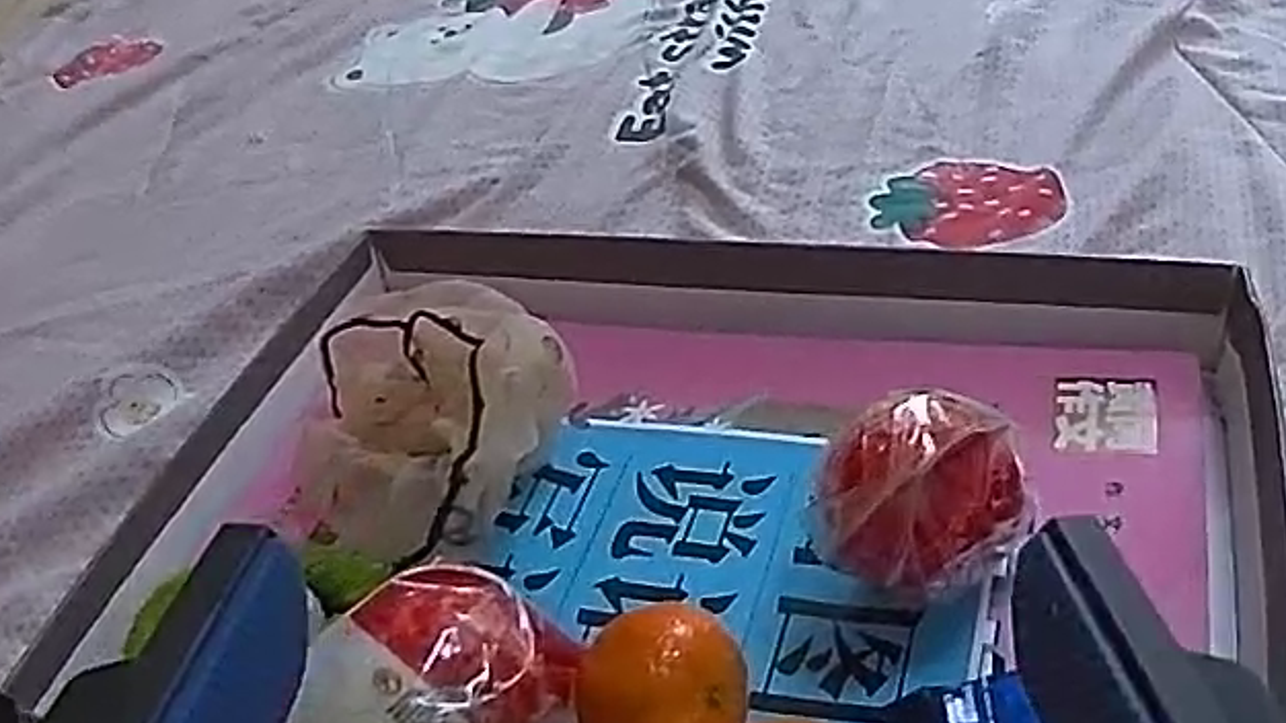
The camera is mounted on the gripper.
If the tangerine at (662, 678) is tapped gently on its right side as the camera sees it, so it shifts a bit, are the red snack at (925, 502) and the tangerine at (662, 678) closer together or further apart afterwards?
(1) closer together
(2) further apart
(2)
If y counts upward from the bottom of the image, does max(y of the red snack, y of the tangerine at (662, 678)) equal the y of the red snack?
(1) no
(2) yes
(2)
Sweeping a sheet leftward across the whole view, which ends up covered first: the tangerine at (662, 678) or the red snack?
(1) the tangerine
(2) the red snack
(2)
